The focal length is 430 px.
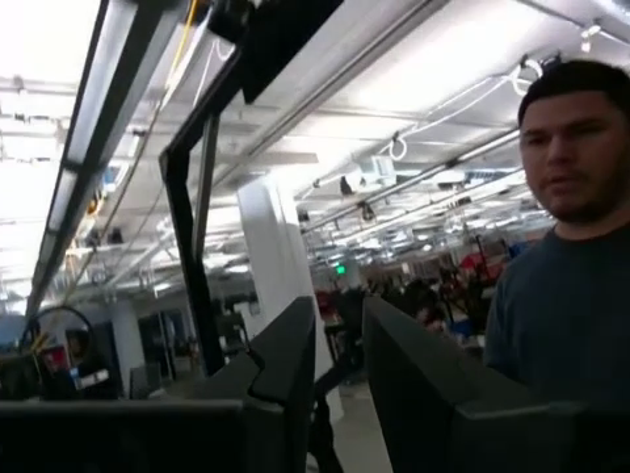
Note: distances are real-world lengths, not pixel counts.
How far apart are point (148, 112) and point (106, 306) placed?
218.9 centimetres

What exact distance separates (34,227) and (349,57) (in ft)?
8.762

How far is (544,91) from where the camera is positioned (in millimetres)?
557

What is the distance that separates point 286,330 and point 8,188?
3156mm

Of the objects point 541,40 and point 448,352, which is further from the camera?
point 541,40

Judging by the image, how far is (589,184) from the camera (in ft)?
1.740

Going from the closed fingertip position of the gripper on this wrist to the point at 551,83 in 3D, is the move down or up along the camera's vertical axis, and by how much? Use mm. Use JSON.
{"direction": "up", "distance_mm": 216}

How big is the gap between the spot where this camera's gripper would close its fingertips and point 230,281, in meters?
4.155

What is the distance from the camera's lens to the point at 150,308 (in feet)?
12.971

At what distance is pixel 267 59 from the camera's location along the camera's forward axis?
568 mm

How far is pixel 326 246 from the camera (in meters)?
4.863

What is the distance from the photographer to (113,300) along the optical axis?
3.922 meters

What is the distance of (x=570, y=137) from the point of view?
533 mm

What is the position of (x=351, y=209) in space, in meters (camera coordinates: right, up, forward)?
(0.412, 0.312, 4.987)

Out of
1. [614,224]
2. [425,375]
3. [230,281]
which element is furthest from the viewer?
[230,281]

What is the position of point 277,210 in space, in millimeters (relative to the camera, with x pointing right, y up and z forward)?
(-326, 218, 3652)

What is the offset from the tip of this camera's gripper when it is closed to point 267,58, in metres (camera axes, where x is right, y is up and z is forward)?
(-0.071, 0.258, 0.458)

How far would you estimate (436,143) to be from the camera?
4598 millimetres

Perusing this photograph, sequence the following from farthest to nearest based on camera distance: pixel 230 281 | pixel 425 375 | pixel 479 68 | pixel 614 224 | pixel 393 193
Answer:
pixel 393 193 → pixel 230 281 → pixel 479 68 → pixel 614 224 → pixel 425 375

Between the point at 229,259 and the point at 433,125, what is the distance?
2394 millimetres

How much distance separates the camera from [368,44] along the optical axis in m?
2.835

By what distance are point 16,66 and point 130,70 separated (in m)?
0.860

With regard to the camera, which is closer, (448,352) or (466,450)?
(466,450)

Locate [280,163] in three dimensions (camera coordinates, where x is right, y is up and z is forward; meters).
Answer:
(-0.334, 0.686, 4.017)

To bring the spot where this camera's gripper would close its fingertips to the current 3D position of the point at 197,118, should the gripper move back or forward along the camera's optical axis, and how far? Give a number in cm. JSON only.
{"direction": "forward", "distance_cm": 63.0}

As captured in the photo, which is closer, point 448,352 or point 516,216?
point 448,352

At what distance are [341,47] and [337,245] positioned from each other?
96.09 inches
